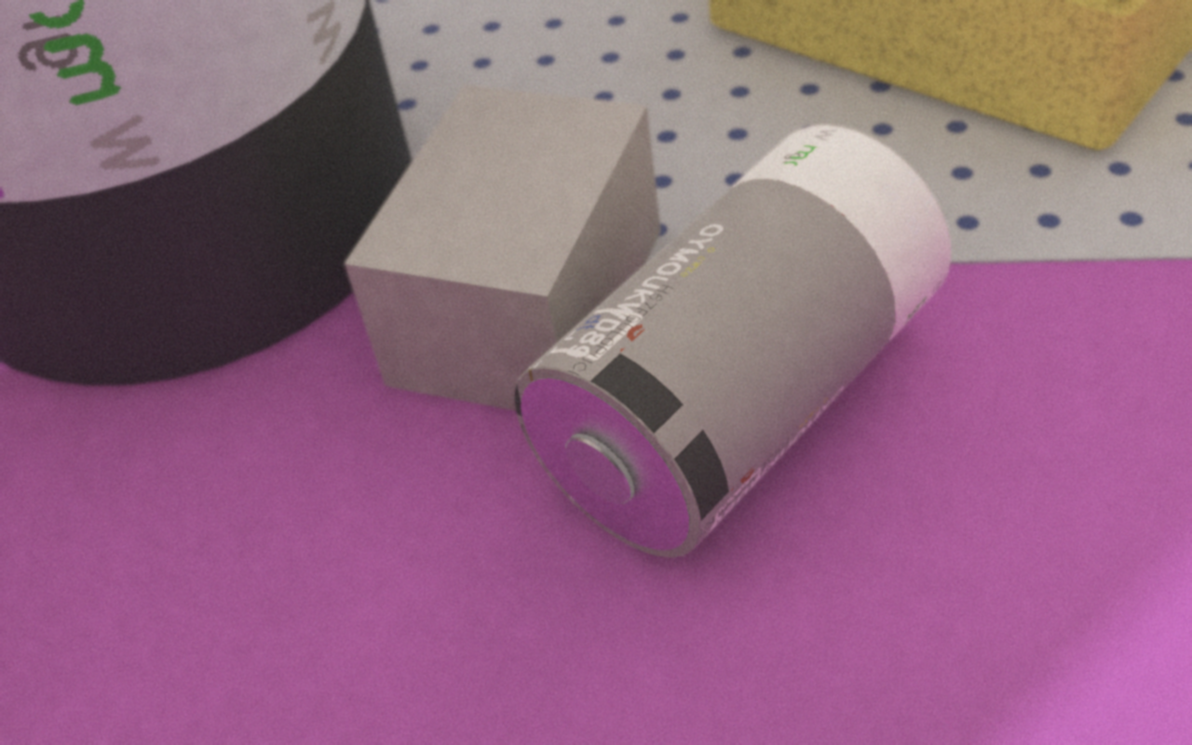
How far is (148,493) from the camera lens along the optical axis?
8.74 inches

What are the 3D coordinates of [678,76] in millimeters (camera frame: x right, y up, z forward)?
(16, 58, 280)

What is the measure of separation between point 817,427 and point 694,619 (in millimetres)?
38

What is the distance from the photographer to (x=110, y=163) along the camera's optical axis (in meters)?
0.21

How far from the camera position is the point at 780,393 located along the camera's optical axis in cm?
18.9

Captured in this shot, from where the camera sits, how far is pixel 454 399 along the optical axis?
0.23 meters

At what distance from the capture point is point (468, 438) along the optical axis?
22.2 cm

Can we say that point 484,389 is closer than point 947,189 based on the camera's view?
Yes

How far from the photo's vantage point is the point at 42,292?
224mm

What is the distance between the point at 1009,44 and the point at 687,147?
0.06m

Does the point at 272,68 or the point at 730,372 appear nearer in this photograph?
the point at 730,372

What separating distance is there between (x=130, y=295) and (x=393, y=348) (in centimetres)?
4.2

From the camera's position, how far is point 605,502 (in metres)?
0.20

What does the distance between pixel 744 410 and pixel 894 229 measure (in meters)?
0.04

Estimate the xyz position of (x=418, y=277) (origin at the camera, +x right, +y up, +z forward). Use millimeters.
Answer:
(-26, 14, 208)

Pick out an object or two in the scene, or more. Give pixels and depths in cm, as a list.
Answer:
- block [504,238]: 21.1 cm

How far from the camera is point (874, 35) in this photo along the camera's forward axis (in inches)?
10.34

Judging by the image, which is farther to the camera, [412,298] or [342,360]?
[342,360]
